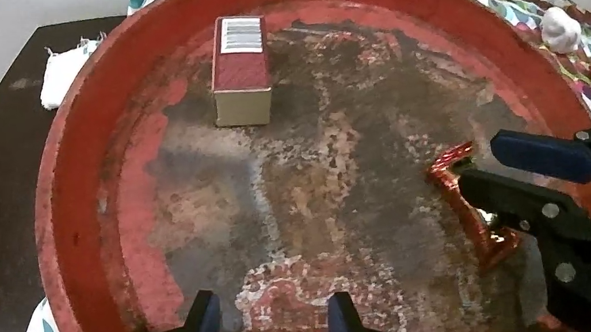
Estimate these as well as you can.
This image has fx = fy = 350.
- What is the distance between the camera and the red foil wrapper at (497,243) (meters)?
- 0.15 m.
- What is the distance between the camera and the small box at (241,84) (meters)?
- 0.16 m.
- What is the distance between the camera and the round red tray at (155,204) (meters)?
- 0.17 m.
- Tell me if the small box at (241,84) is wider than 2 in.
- Nope.
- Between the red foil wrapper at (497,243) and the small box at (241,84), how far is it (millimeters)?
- 148 mm.
